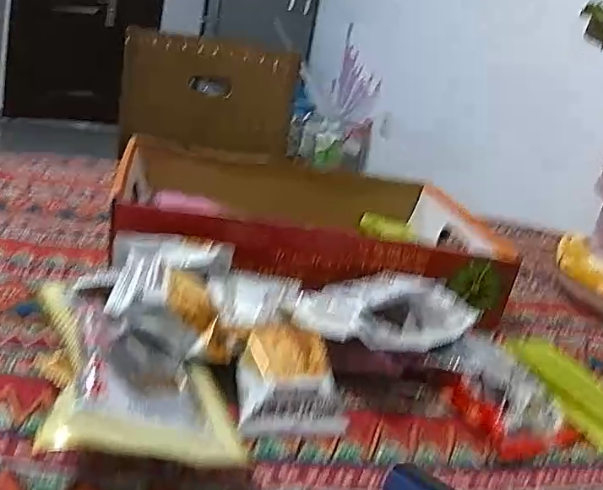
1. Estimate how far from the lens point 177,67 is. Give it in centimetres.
Roughly 132.0 centimetres from the viewpoint.
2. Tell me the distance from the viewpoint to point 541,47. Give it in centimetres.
Close to 128.7 centimetres.
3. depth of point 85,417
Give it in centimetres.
It's roughly 24.2 centimetres from the lens.
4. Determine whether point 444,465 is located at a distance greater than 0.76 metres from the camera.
no
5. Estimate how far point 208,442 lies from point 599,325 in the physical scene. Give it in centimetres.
Roughly 48.2 centimetres.
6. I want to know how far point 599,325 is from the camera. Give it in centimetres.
59.8 centimetres from the camera.
